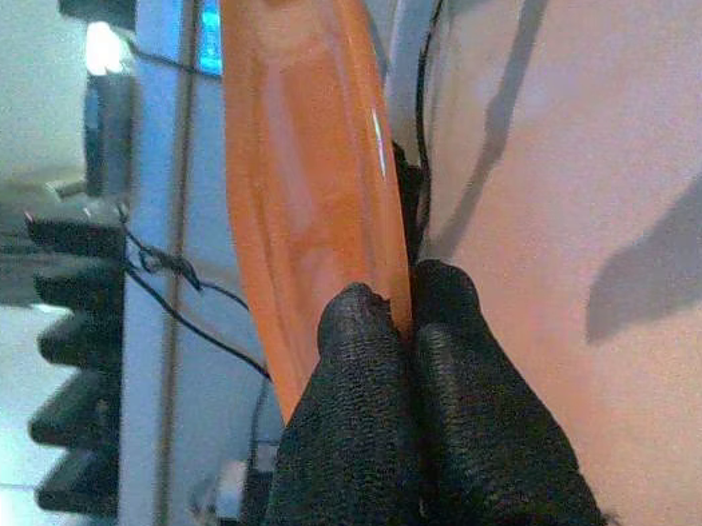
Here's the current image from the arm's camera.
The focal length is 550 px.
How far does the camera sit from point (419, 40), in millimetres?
about 432 mm
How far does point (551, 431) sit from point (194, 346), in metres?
about 0.481 m
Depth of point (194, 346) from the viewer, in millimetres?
about 508 mm
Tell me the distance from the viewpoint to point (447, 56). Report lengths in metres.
about 0.379 m
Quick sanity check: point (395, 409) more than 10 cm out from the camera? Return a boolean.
false
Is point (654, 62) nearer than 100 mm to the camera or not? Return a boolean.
false
